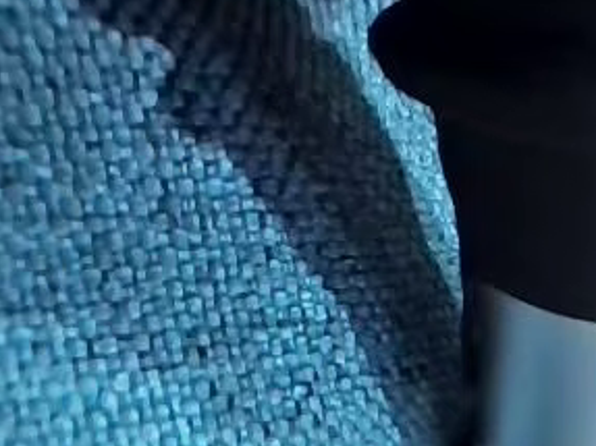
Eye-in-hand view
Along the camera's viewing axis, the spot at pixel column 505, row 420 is 8.6 cm out.
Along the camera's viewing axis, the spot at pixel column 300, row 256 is 9.2 cm out.
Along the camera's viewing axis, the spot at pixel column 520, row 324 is 7.7 cm out.
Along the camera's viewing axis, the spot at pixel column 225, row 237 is 8.8 cm out.
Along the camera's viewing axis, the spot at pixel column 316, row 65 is 8.8 cm out.
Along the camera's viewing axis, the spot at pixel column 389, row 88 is 9.3 cm out.
